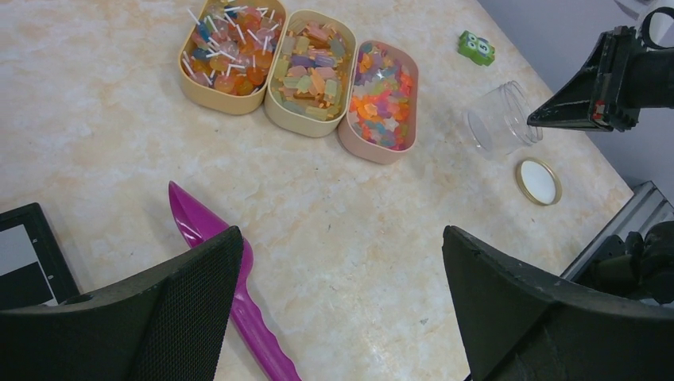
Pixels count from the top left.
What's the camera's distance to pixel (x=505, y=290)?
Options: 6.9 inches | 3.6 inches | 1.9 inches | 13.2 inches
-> 3.6 inches
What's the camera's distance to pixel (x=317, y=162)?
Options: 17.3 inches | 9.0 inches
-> 17.3 inches
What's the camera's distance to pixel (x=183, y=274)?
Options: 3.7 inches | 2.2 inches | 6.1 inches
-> 3.7 inches
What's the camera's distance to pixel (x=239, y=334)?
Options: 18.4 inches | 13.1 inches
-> 13.1 inches
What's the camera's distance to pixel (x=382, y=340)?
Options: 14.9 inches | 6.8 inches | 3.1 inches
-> 14.9 inches
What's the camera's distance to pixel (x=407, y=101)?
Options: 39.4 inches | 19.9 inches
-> 19.9 inches
